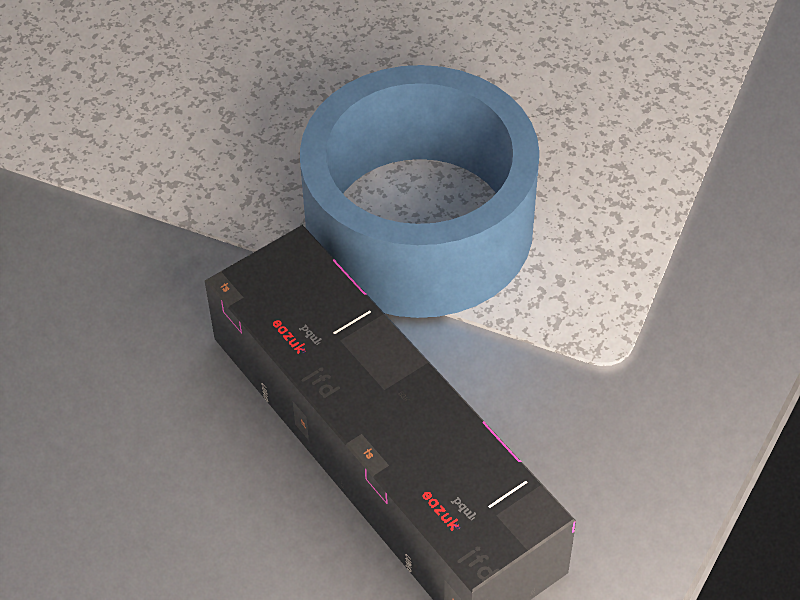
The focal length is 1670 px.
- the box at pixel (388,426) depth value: 0.61 meters
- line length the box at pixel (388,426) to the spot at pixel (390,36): 0.24 meters
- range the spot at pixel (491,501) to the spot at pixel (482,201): 0.18 meters
